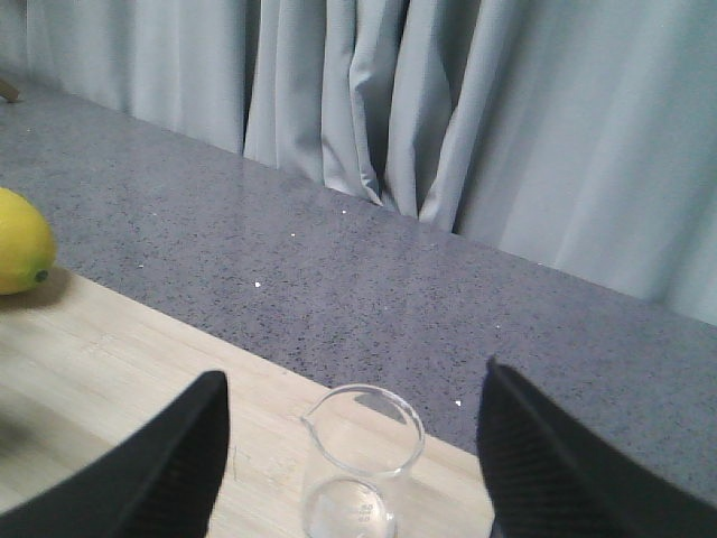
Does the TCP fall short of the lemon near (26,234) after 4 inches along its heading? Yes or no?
Yes.
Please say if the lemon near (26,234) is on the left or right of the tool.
left
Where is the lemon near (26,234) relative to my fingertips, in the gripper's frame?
7.9 inches left, then 1.3 inches down, then 8.7 inches forward.
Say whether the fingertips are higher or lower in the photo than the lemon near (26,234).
Lower.
